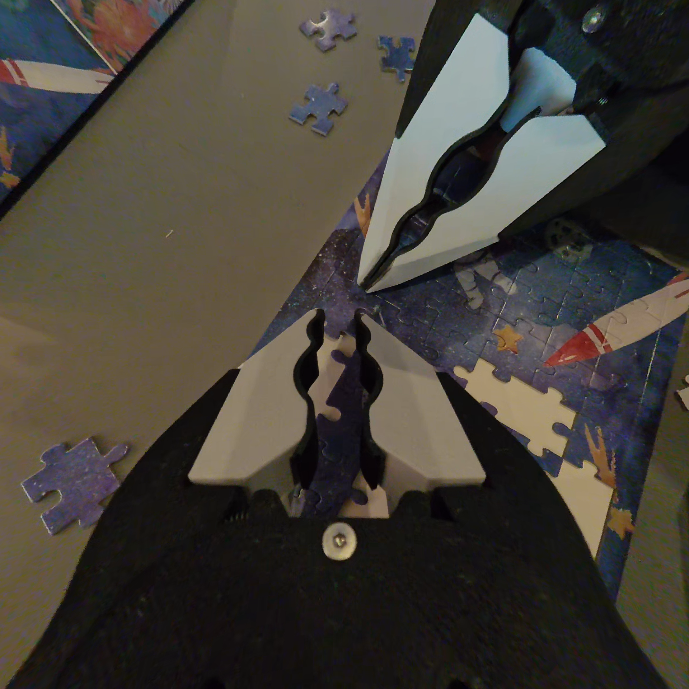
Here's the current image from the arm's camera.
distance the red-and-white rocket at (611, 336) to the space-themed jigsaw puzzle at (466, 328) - 9.1 centimetres
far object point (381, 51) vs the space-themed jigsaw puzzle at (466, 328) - point (381, 51)
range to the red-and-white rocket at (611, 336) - 17.3 centimetres
